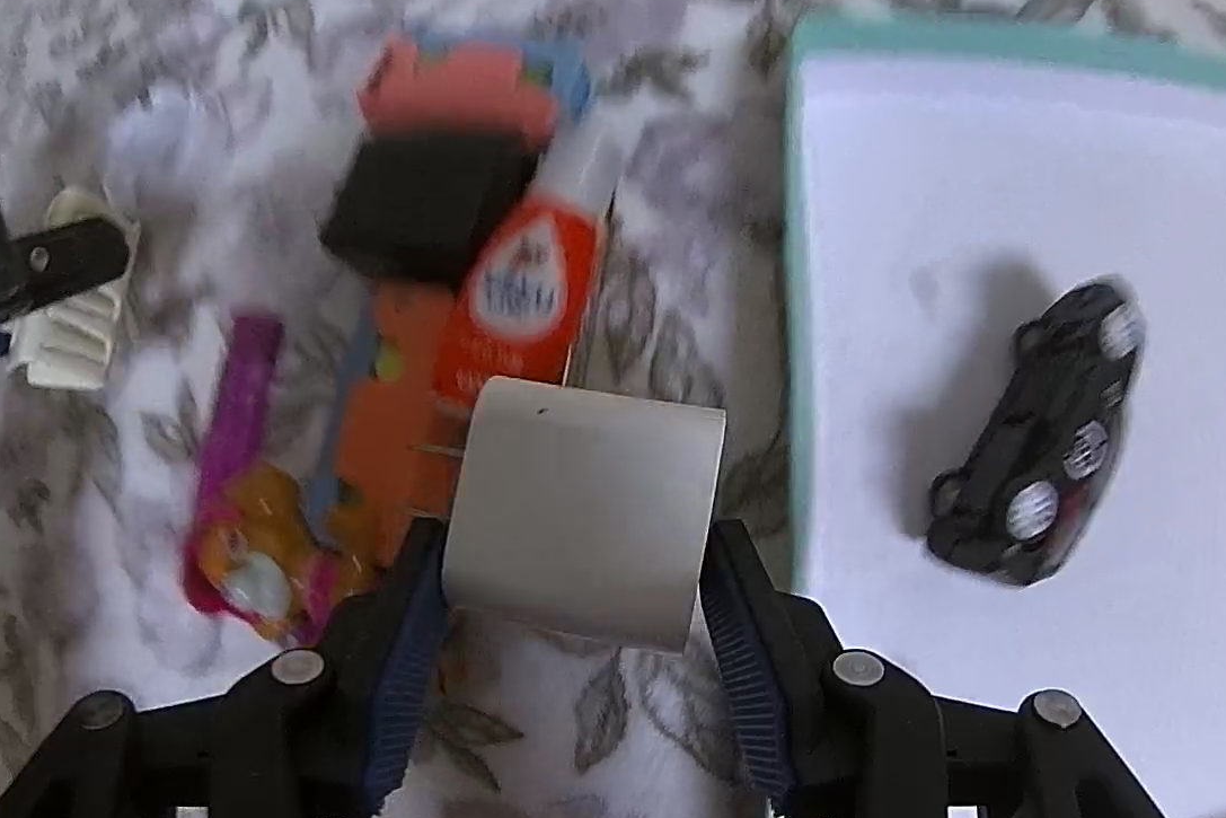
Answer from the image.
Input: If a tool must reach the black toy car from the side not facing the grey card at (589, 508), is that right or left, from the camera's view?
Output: right
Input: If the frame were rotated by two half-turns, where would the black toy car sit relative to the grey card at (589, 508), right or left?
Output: right
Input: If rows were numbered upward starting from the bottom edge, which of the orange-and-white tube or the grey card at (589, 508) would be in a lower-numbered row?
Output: the grey card
